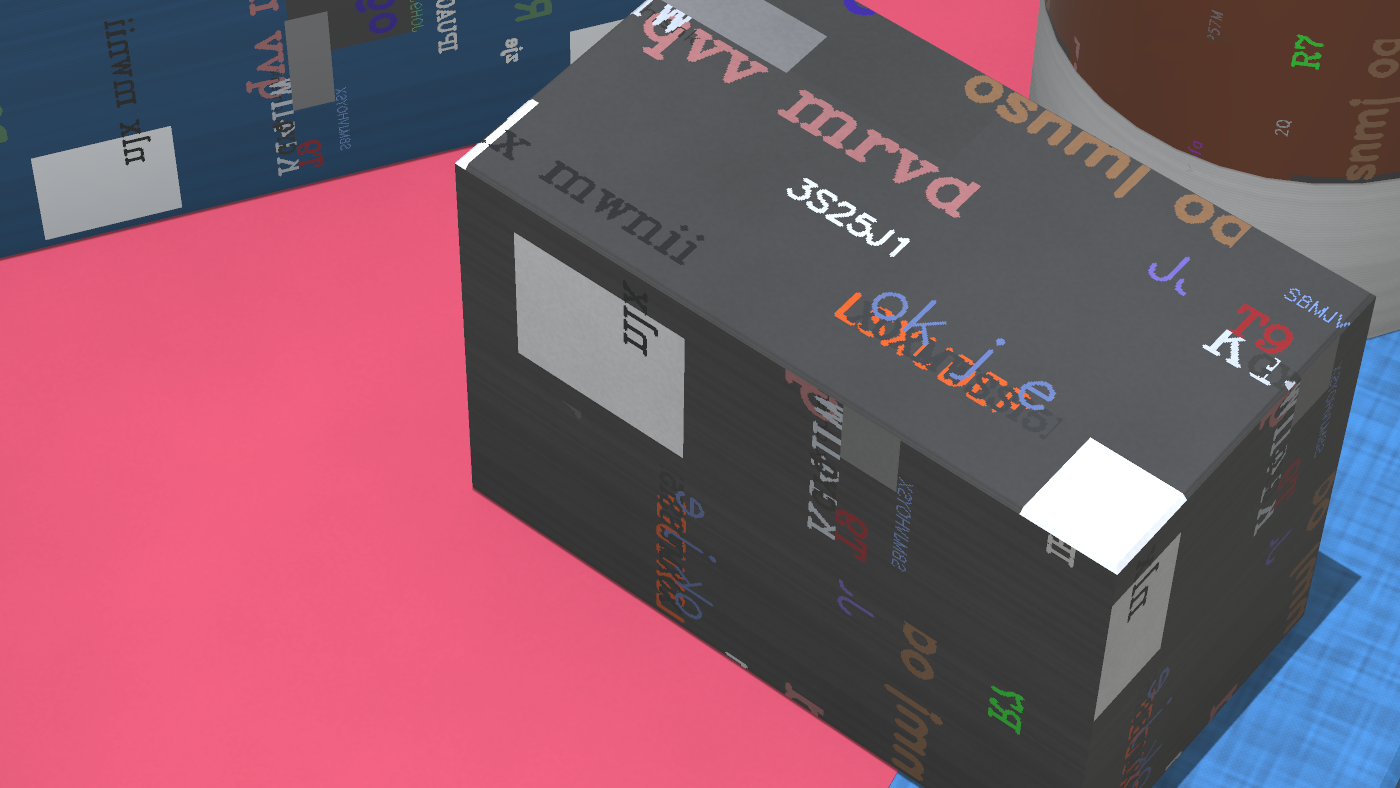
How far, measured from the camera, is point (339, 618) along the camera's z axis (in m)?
0.601

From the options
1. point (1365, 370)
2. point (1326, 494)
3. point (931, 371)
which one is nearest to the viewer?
point (931, 371)

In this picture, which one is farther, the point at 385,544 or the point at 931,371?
the point at 385,544

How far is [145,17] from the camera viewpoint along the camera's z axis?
0.618 metres

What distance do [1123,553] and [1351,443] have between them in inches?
4.95

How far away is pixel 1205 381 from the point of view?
1.747ft

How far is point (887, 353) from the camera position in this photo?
0.535 meters

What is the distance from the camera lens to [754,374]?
1.772 ft

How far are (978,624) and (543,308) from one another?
8.2 centimetres

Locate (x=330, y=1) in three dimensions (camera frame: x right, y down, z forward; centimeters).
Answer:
(-6.1, -6.5, 62.9)

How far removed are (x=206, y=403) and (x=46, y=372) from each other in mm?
28

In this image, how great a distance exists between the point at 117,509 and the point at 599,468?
0.084m

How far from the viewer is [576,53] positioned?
2.158 ft

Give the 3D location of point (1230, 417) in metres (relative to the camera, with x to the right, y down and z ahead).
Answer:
(0.074, 0.003, 0.528)

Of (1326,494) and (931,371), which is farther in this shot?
(1326,494)

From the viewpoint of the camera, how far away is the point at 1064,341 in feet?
1.761

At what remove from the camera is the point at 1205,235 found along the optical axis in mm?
550

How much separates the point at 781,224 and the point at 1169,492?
7.2 centimetres

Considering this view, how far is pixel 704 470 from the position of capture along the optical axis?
0.566m

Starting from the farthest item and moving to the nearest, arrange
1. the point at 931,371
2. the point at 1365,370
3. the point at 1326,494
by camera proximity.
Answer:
the point at 1365,370 → the point at 1326,494 → the point at 931,371

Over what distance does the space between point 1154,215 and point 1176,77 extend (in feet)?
0.187

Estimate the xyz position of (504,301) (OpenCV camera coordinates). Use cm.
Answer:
(-3.0, -1.4, 57.4)
